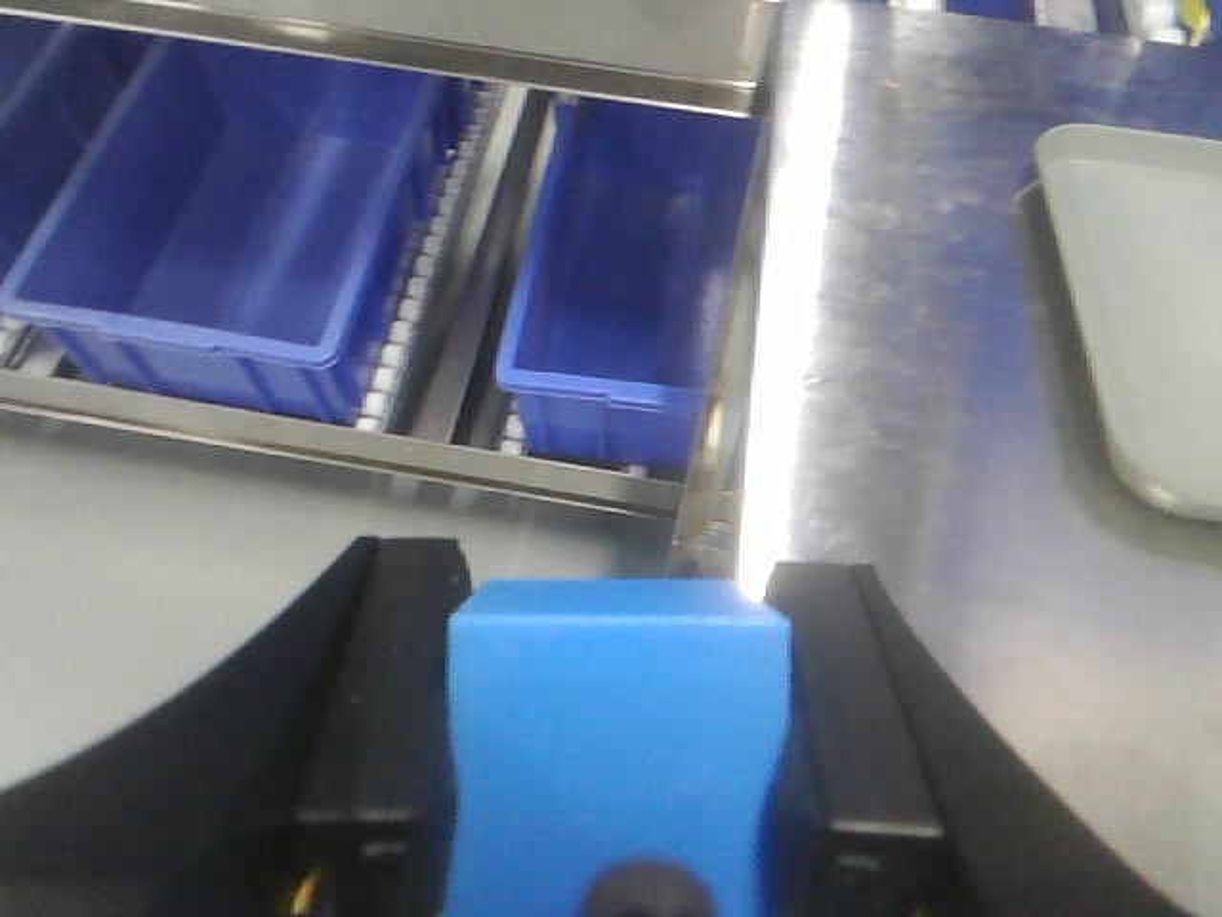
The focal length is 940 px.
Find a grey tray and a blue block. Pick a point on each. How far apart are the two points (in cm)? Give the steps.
Grey tray: pixel (1135, 195), depth ≈ 45.6 cm
Blue block: pixel (621, 705), depth ≈ 9.1 cm
Offset across the image ≈ 29.2 cm
Depth offset = 45.6 − 9.1 = 36.5 cm
Straight-line distance = √(offset across the image² + depth offset²) = √(29.2² + 36.5²) = 46.7 cm
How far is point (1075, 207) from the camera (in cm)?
44.8
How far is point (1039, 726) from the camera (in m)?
0.29
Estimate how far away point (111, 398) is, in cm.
99.8
